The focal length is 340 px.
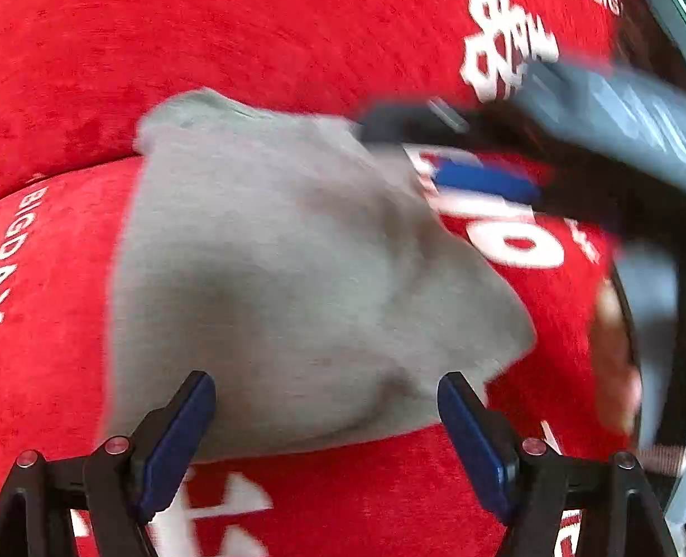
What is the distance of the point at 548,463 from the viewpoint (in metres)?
0.06

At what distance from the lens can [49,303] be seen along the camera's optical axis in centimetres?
18.0

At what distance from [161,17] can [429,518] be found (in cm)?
39.2

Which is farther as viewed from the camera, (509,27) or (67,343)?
(509,27)

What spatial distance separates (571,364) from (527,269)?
9.3 cm

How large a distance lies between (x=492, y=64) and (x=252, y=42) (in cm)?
25.4

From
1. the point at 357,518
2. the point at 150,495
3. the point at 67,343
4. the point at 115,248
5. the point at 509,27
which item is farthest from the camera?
the point at 509,27

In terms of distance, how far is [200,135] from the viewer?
0.22 m

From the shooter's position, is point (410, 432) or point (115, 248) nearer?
point (410, 432)

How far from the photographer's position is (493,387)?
19.4 centimetres

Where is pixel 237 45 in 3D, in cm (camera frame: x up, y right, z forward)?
(19.8, -8.6, 23.3)

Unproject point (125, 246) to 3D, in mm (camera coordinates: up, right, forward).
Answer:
(17, -109, 149)

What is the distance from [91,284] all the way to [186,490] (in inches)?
6.17

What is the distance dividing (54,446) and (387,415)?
0.19 m

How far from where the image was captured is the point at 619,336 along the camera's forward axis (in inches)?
3.74

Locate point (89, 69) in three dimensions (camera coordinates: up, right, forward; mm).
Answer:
(183, -215, 195)

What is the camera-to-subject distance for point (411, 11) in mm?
247

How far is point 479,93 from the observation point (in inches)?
12.75

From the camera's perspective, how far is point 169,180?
7.08 inches

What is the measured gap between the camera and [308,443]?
0.15 m

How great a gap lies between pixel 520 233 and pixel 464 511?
0.26 metres

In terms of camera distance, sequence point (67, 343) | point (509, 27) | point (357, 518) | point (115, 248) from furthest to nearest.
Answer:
point (509, 27)
point (115, 248)
point (67, 343)
point (357, 518)

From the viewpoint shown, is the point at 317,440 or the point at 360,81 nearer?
the point at 317,440
